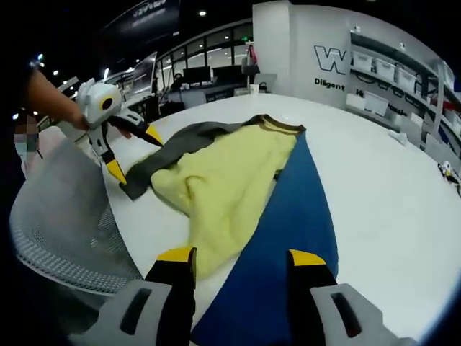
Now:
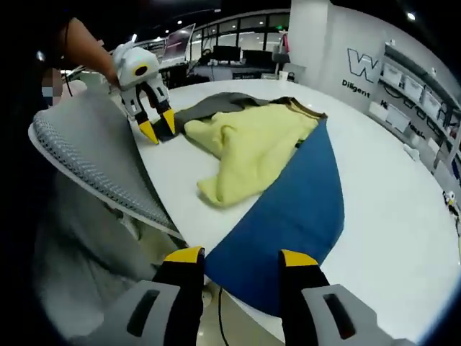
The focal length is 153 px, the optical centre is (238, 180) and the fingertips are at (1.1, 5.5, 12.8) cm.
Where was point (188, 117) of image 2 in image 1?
[154, 167]
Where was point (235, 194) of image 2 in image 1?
[206, 267]
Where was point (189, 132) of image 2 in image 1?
[156, 186]
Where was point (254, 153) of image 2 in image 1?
[226, 202]
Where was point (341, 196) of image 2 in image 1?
[331, 224]
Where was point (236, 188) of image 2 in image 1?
[206, 259]
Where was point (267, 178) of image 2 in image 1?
[243, 236]
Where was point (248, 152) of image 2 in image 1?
[218, 203]
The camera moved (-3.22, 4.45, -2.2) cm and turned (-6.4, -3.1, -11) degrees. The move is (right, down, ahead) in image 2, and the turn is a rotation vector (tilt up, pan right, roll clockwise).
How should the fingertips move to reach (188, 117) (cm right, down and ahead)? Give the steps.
Same point in image 1: (154, 167)
Lens distortion: too large to triangulate
Depth ≈ 28.0 cm
Right of the camera ≈ -10.3 cm
Down from the camera ≈ -12.7 cm
From the fingertips = (right, down, depth) − fingertips = (-10.3, -12.7, 28.0) − (1.1, 5.5, 12.8) = (-11.4, -18.2, 15.2) cm
Between the fingers? no
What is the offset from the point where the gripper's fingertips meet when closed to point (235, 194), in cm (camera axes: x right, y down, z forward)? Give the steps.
Same point in image 1: (206, 267)
Lens distortion: too large to triangulate
Depth ≈ 16.4 cm
Right of the camera = (x − centre x) × depth ÷ focal length = (235 − 238) × 16.4 ÷ 153 = -0.3 cm
Down from the camera = (y − centre y) × depth ÷ focal length = (194 − 180) × 16.4 ÷ 153 = 1.5 cm
From the fingertips = (right, down, depth) − fingertips = (-0.3, 1.5, 16.4) − (1.1, 5.5, 12.8) = (-1.4, -4.0, 3.6) cm
Between the fingers? no
